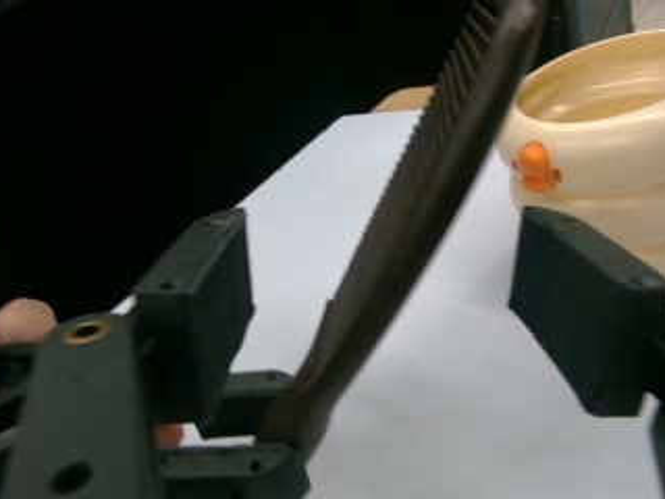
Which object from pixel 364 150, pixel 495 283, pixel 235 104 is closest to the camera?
pixel 495 283

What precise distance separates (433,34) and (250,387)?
141.9 cm

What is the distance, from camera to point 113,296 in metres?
1.15

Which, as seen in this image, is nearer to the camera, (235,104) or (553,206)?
(553,206)

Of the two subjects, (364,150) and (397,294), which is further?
(364,150)

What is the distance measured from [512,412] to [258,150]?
3.855ft

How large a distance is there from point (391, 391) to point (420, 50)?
4.455 ft

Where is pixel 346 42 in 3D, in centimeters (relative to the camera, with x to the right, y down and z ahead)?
(4.2, -63.6, 138.3)

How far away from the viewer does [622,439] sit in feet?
0.57

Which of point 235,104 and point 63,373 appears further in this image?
point 235,104

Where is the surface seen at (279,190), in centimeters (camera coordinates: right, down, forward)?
(-6.0, -6.7, 51.6)

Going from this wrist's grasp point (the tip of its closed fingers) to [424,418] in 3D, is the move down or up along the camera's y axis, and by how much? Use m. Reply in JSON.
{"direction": "down", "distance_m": 0.078}

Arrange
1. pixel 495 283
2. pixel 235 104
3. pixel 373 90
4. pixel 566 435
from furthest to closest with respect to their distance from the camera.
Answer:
pixel 373 90 → pixel 235 104 → pixel 495 283 → pixel 566 435

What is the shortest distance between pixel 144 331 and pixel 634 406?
0.09 meters

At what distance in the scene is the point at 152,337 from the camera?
0.08 meters

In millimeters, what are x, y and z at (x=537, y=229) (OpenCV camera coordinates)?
(44, -4, 95)

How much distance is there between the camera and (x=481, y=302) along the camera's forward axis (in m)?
0.26

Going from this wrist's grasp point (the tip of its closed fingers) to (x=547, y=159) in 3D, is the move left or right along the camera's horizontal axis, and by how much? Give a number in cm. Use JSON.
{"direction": "right", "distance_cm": 7.6}

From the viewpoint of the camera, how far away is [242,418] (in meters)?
0.15

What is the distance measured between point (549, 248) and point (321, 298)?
249mm

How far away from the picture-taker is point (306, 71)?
4.342ft

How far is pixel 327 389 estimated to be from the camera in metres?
0.11

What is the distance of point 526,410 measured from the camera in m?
0.20

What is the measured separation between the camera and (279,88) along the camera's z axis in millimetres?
1282

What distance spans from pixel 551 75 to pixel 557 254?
18.0 centimetres

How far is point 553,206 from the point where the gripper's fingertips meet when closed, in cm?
13.0

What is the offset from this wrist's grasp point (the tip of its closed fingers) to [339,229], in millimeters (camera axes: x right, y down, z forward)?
(-7, -24, 282)
